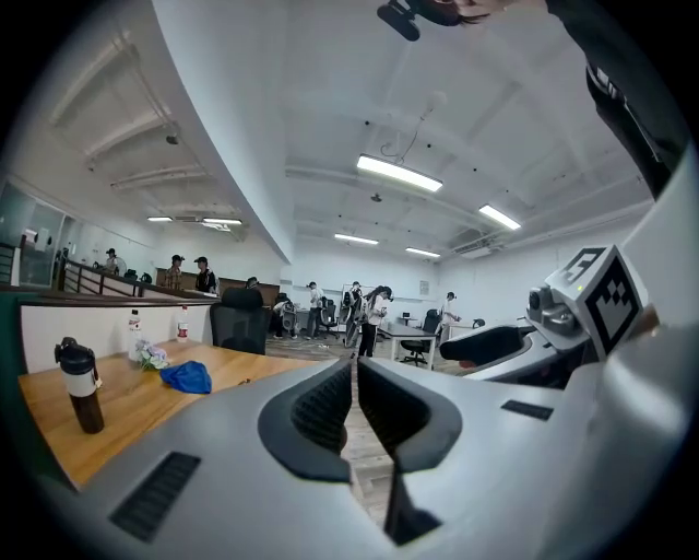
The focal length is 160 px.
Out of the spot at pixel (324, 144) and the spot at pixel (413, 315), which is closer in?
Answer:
The spot at pixel (324, 144)
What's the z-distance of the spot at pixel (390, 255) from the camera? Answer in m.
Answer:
5.4 metres
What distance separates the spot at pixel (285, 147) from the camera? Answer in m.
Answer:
2.2 metres
